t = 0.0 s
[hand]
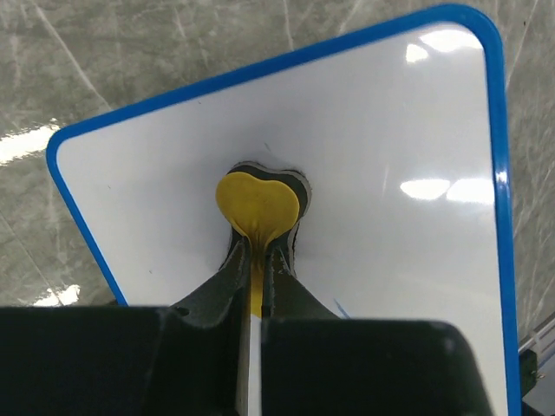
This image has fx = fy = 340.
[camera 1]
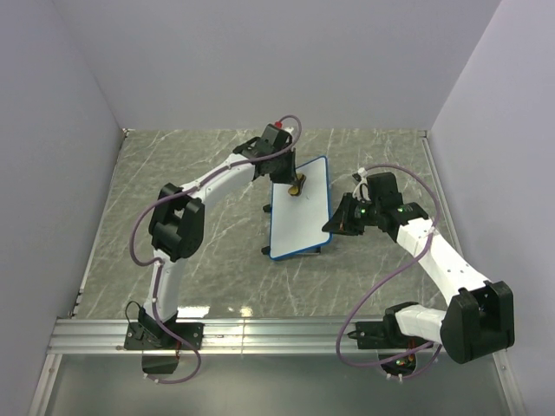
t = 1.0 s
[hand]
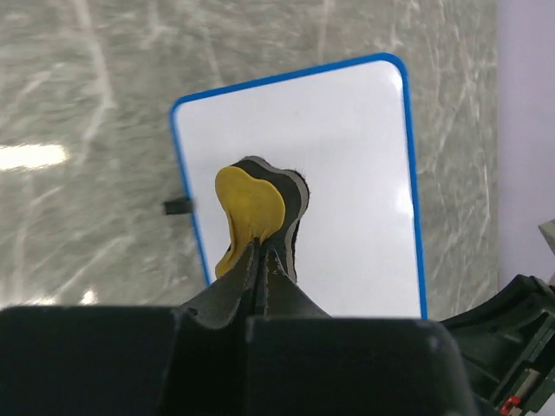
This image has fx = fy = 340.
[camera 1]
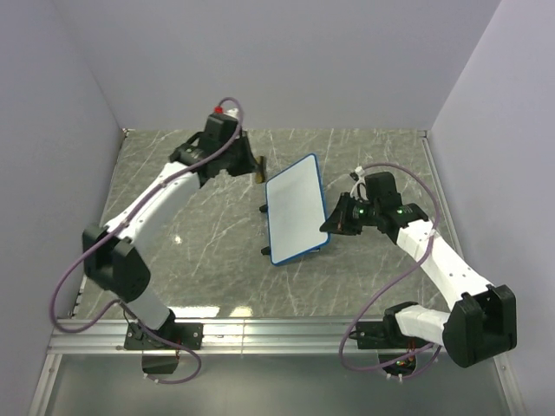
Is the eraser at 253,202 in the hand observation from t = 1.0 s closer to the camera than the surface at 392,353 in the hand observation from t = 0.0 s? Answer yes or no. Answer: No
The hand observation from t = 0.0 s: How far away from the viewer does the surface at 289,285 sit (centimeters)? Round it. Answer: 9 cm
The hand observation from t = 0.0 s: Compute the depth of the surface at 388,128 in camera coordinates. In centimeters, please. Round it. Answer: 13 cm
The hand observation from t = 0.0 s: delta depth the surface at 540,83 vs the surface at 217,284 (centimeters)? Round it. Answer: 27 cm
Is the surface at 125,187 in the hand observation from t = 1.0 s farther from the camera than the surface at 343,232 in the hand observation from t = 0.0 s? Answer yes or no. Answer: Yes
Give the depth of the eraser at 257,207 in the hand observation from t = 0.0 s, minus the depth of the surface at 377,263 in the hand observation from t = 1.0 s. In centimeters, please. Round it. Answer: -17 cm
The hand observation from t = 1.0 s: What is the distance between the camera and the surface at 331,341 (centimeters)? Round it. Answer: 3 cm
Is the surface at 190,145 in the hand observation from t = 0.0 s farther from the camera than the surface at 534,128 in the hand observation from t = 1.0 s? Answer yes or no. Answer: No
